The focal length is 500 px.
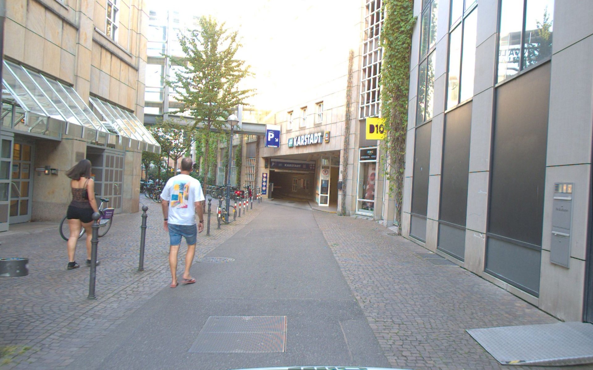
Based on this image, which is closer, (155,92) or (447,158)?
(447,158)

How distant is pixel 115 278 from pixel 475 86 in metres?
7.15

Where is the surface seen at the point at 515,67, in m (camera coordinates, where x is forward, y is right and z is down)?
(7.68, 3.30, -1.69)

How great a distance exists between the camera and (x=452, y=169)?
35.4 feet

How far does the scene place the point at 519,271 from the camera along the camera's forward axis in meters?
7.16

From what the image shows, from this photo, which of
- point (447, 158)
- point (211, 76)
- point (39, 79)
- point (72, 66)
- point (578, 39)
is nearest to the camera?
point (578, 39)

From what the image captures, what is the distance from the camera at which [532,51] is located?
7.08 metres

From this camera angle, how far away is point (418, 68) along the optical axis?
14.5m

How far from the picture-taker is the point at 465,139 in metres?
9.97

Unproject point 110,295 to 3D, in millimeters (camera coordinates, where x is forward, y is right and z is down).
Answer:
(6729, -2571, 1461)

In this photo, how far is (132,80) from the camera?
1920 centimetres

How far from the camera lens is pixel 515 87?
302 inches

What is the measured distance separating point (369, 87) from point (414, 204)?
1441 cm

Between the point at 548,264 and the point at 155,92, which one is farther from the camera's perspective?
the point at 155,92

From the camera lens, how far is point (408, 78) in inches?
629

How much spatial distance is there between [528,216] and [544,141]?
108 cm

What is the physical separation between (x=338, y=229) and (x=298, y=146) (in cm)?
1555

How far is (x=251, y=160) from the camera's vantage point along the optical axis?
140 feet

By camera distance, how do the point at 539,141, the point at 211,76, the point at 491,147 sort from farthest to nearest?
the point at 211,76 → the point at 491,147 → the point at 539,141

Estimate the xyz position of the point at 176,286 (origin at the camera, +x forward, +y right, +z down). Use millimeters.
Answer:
(7328, -1830, 1467)

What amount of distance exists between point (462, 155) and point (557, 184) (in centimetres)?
389

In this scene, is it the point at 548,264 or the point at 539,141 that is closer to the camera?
the point at 548,264

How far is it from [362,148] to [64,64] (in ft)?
47.9
